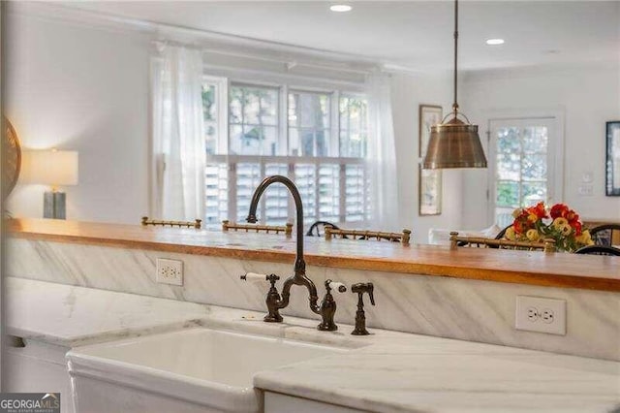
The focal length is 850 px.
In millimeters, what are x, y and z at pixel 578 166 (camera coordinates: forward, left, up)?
(9039, -2860, 428)

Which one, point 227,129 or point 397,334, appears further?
point 227,129

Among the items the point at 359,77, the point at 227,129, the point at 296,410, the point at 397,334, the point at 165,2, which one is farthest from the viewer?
the point at 359,77

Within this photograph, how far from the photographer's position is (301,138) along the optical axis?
800 cm

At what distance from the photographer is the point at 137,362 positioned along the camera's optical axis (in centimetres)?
223

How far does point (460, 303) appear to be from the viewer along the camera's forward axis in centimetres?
205

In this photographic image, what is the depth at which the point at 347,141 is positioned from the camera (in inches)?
333

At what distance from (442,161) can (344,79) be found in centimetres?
424

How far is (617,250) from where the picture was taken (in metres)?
3.27

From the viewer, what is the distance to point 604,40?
7395 mm

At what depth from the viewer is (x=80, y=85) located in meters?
6.14

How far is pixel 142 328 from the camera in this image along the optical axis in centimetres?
230

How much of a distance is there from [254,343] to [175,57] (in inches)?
185

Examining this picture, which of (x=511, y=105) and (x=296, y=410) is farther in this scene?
(x=511, y=105)

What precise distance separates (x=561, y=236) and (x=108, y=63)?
3736mm

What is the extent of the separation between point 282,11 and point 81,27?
1.46 m

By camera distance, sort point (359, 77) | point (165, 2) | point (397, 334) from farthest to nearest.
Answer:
point (359, 77) → point (165, 2) → point (397, 334)

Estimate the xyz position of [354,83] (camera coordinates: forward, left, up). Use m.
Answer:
(8.49, -0.44, 1.22)

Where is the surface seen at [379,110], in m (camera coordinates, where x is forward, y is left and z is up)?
(8.60, -0.70, 0.98)

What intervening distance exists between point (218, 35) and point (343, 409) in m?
5.71

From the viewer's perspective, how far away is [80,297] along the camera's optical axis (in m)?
2.81

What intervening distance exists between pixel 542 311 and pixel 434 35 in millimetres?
5426
